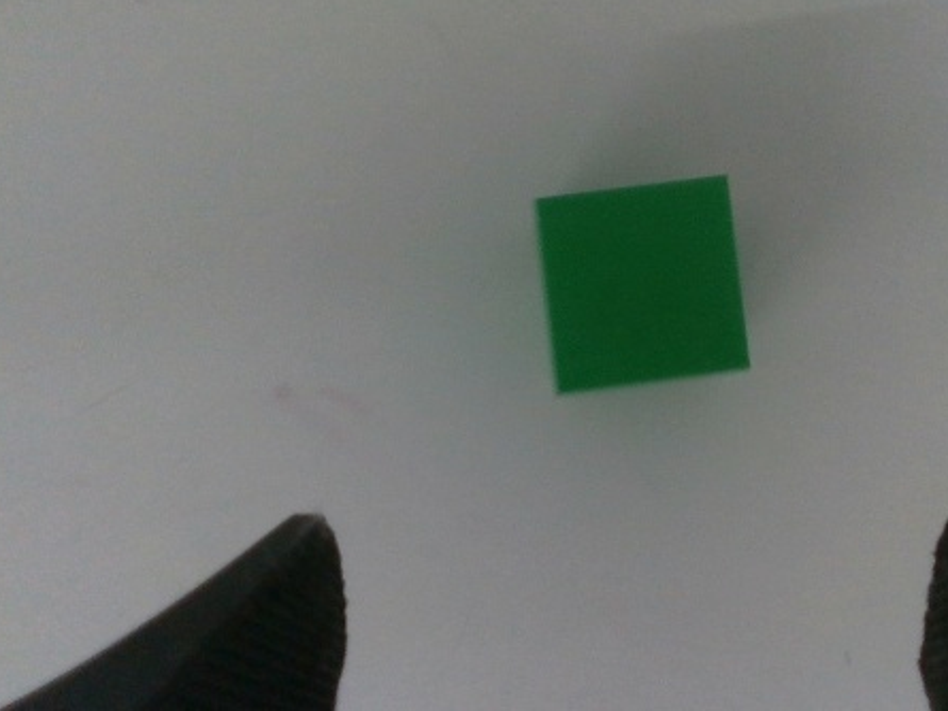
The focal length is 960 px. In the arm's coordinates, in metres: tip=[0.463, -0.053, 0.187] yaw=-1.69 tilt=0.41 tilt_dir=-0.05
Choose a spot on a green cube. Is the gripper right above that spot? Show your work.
Green cube: at (640, 284)
Where the gripper would land: (626, 460)
Gap right in the image ≈ 0.003 m
Gap up in the image ≈ 0.049 m
Image right, in the arm's axes = (cos(yaw), sin(yaw)) = (cos(-1.69), sin(-1.69)) = (-0.119, -0.993)
Image up, in the arm's axes = (-sin(yaw), cos(yaw)) = (0.993, -0.119)
Move = gap right × image right + gap up × image up = 0.003 × (-0.119, -0.993) + 0.049 × (0.993, -0.119) = (0.048, -0.009) m
Target = tip + move = (0.463, -0.053) + (0.048, -0.009) = (0.511, -0.062) m
Distance to move = √(0.048² + (-0.009)²) = 0.049 m
Lined up (within 0.02 m)? 0.049 ≥ 0.02, so no
